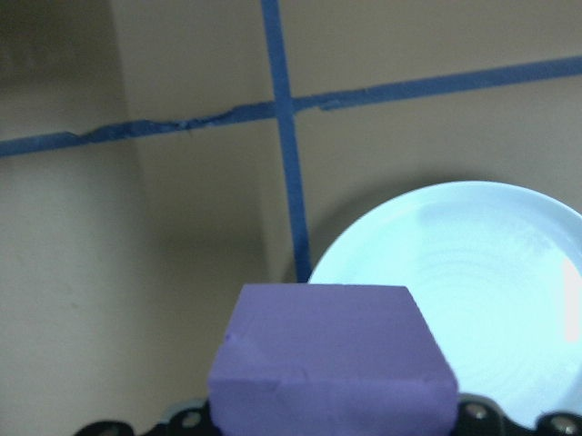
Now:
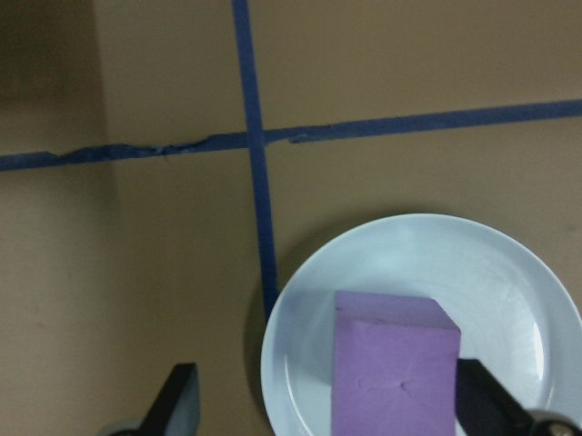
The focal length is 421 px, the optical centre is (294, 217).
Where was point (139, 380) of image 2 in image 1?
[177, 357]
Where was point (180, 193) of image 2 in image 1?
[207, 168]
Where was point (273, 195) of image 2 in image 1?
[304, 167]
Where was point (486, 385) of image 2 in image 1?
on the gripper
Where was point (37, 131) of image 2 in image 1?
[55, 110]
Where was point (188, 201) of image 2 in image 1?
[216, 176]
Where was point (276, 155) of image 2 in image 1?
[306, 124]
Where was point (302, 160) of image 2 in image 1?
[333, 128]
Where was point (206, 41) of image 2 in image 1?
[226, 2]
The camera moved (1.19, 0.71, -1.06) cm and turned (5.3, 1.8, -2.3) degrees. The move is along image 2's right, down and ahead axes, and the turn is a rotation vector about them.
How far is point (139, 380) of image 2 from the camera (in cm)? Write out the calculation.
Same point in image 1: (177, 357)
Lens distortion: small
With the camera's turn undone = (177, 357) rotated by (-5.3, -1.8, 2.3) degrees = (152, 398)
Disparity in y = 398 - 380 = 18 px
Pixels from centre = 398 - 217 = 181 px
Depth = (focal length × move down - pixels from centre × move ahead) / disparity = (421 × 0.71 - 181 × (-1.06)) / 18 = (298.91 - (-191.86)) / 18 = 490.77 / 18 = 27.3 cm
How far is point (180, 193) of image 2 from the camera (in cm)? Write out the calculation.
Same point in image 1: (207, 168)
Lens distortion: small
With the camera's turn undone = (207, 168) rotated by (-5.3, -1.8, 2.3) degrees = (195, 203)
Disparity in x = 195 - 180 = 15 px
Pixels from centre = 195 - 294 = -99 px
Depth = (focal length × move right - pixels from centre × move ahead) / disparity = (421 × 1.19 - (-99) × (-1.06)) / 15 = (500.99 - 104.94) / 15 = 396.05 / 15 = 26.4 cm
